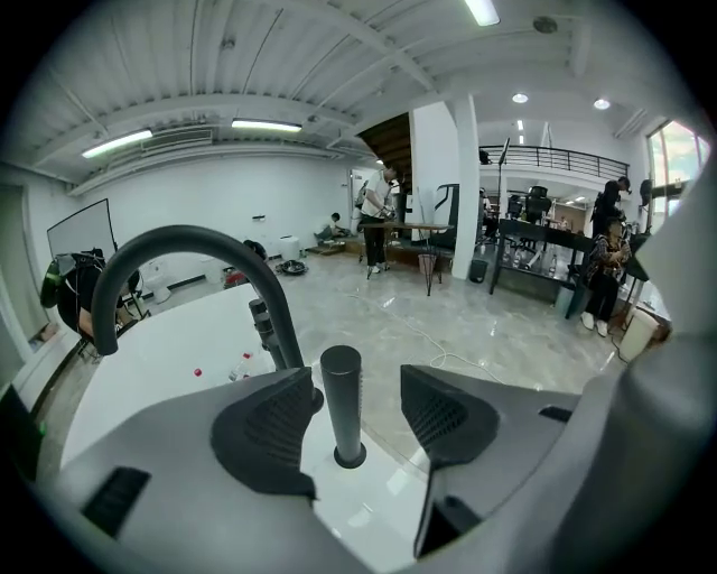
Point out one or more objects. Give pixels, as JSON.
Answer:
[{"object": "spout", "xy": [191, 242]}]

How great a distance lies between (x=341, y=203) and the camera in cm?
489.1

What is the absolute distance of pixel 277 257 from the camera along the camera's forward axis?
4.059 meters

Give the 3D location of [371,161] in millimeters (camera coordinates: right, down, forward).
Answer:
(423, -4281, 5009)

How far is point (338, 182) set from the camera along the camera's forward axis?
461.7 centimetres

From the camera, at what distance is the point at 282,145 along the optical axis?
3015mm

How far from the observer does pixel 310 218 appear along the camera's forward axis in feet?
14.425

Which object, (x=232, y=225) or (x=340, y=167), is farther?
(x=340, y=167)

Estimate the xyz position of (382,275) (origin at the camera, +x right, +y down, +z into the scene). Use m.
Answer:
(0.357, -0.180, 2.535)

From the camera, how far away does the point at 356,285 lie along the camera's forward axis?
7.338ft

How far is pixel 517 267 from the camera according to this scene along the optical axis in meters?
1.550

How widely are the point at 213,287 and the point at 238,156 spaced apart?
9.543ft

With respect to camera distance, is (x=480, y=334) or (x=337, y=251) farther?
(x=337, y=251)

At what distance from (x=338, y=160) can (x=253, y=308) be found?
552.0cm

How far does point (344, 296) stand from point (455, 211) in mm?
2245

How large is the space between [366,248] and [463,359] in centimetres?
202.6

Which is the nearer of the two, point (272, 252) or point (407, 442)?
point (407, 442)

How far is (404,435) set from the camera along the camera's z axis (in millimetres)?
615
